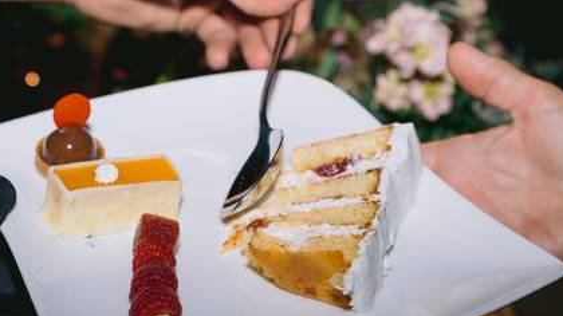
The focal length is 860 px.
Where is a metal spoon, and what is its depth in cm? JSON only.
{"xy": [266, 141], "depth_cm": 53.3}
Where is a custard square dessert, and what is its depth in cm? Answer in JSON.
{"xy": [109, 194], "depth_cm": 45.7}
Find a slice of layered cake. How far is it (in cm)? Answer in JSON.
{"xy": [334, 216], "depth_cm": 48.3}
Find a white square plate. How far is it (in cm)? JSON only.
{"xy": [220, 285], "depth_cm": 45.4}
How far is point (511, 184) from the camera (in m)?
0.573
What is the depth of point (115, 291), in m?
0.438
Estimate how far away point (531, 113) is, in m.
0.552
